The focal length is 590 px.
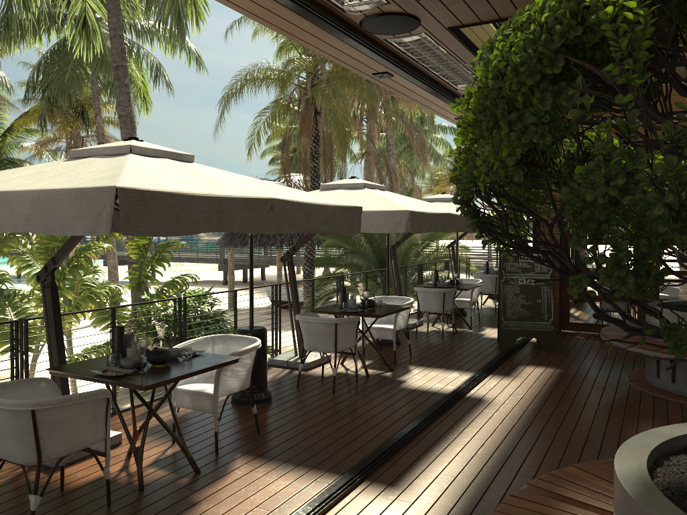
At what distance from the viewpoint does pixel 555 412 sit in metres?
5.50

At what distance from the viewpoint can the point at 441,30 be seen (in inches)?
151

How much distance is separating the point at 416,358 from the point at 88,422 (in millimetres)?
5023

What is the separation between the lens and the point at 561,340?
9.13m

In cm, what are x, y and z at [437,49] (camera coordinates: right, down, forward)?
(68, -142, 431)

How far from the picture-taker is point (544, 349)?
27.2 ft

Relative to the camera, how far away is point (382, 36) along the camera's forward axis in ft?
13.0

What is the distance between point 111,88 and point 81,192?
22.7 metres

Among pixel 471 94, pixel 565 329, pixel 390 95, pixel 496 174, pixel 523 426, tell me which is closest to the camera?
pixel 496 174

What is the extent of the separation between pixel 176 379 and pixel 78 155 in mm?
1635

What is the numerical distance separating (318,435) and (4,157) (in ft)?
111

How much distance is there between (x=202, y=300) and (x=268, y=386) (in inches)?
306

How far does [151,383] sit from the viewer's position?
11.9 feet

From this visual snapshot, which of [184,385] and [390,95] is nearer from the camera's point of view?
[184,385]

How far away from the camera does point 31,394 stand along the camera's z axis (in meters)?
3.68

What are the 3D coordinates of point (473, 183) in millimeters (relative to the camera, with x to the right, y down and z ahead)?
(378, -182, 1722)

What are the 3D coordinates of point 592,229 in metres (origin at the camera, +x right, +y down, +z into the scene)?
(0.54, -0.04, 1.28)

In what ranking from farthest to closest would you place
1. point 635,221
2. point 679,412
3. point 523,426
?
1. point 679,412
2. point 523,426
3. point 635,221

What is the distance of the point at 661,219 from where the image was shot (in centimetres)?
117

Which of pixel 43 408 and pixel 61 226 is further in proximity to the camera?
pixel 43 408

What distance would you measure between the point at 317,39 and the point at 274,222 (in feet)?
4.47

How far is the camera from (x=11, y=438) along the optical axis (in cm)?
322
